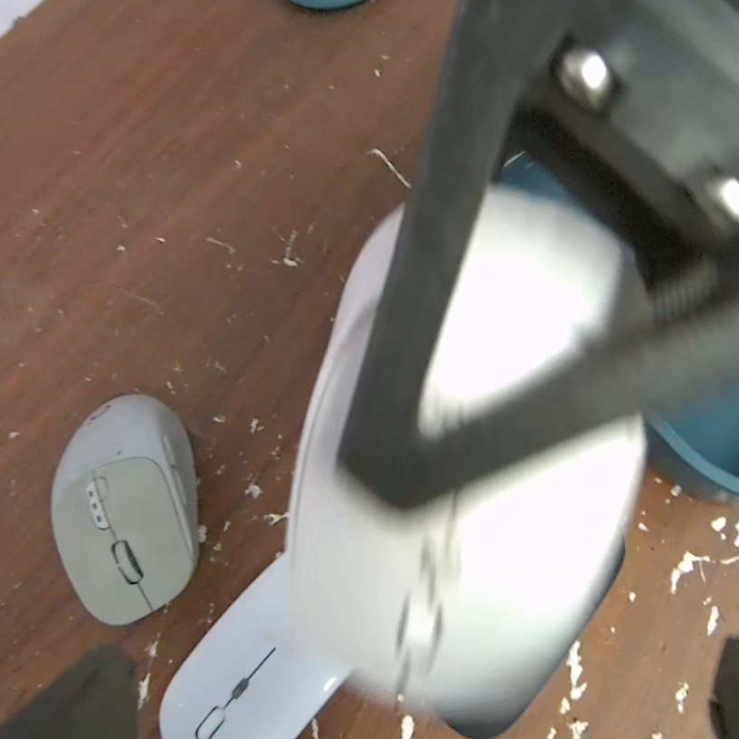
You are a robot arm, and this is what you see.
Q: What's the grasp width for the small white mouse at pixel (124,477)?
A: Measured across, the small white mouse at pixel (124,477) comes to 2.6in.
